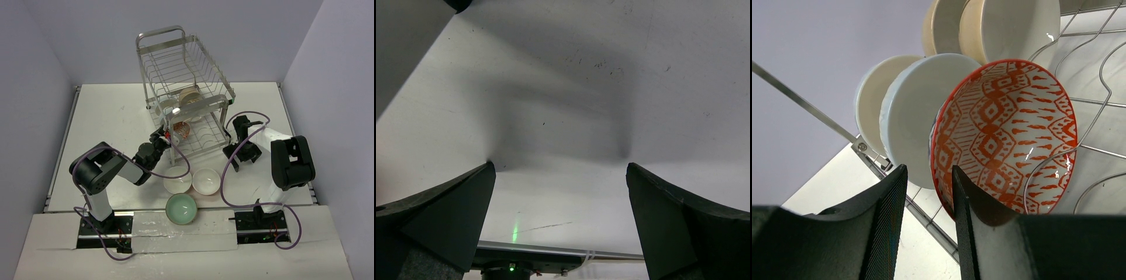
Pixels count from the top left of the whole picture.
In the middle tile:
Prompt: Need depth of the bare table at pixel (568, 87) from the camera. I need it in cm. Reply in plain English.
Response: The estimated depth of the bare table at pixel (568, 87) from the camera is 10.5 centimeters.

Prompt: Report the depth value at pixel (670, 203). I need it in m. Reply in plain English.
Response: The range from the camera to pixel (670, 203) is 0.084 meters.

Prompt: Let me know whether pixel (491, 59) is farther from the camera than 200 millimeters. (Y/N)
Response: N

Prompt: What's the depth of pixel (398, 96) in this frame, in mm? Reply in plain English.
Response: From the viewpoint of this photo, pixel (398, 96) is 104 millimeters away.

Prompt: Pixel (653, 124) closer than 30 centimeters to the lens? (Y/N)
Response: Y

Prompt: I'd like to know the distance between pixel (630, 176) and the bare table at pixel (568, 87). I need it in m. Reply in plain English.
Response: The distance of pixel (630, 176) from the bare table at pixel (568, 87) is about 0.070 meters.

